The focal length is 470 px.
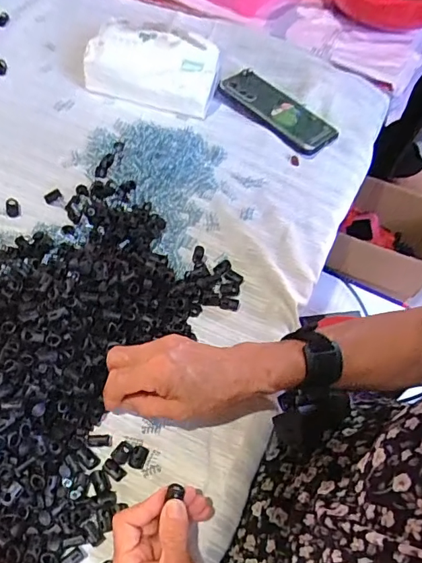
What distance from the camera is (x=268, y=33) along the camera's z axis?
80.1 centimetres

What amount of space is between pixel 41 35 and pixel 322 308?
0.624 m

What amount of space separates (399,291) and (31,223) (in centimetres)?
82.4

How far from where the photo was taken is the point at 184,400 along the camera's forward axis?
1.193 feet

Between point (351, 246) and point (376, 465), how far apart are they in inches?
29.99

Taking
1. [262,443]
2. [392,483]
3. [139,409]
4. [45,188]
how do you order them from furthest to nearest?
[45,188]
[262,443]
[139,409]
[392,483]

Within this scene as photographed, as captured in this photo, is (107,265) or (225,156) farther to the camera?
(225,156)

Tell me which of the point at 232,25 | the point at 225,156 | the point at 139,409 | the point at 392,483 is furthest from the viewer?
the point at 232,25

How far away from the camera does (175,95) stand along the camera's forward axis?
0.650 meters

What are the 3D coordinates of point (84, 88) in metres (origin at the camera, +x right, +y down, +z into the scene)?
(-0.176, -0.250, 0.673)

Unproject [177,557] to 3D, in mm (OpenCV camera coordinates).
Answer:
(-23, 198, 304)

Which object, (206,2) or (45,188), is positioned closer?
(45,188)

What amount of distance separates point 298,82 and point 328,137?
9.9 centimetres

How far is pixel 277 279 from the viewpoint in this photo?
53.0cm

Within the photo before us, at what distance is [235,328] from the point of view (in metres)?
0.494

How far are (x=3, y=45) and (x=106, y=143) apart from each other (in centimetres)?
23.6

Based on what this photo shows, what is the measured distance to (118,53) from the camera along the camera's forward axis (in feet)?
2.082

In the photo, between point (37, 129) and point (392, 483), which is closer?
point (392, 483)

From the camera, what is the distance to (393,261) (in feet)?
3.428

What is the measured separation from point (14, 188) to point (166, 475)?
0.374 metres

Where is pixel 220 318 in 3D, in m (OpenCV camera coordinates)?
(0.007, 0.043, 0.498)

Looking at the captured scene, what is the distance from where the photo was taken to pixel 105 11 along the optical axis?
80.4 cm

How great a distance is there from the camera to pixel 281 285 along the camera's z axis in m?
0.526
